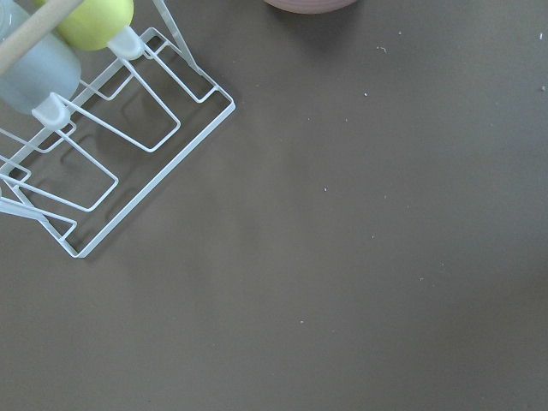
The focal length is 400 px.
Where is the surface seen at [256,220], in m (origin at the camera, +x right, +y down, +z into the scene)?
(-0.018, 0.013, 0.402)

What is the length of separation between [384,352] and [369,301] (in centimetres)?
4.8

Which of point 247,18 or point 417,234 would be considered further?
point 247,18

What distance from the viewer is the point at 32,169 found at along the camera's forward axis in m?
0.426

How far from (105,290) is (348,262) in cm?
24.4

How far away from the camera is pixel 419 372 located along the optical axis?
0.368 meters

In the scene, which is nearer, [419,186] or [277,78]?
[419,186]

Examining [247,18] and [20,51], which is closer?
[20,51]

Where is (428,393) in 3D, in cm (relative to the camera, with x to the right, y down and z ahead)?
(14.1, 17.1, 36.5)

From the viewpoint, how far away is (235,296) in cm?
39.1

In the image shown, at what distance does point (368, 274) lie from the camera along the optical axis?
386mm

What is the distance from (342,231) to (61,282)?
0.289 meters

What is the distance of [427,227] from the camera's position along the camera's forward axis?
1.279 ft

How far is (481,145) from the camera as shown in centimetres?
40.0

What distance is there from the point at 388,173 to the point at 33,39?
31.5cm

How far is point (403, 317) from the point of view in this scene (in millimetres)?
377

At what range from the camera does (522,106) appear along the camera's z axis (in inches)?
15.88
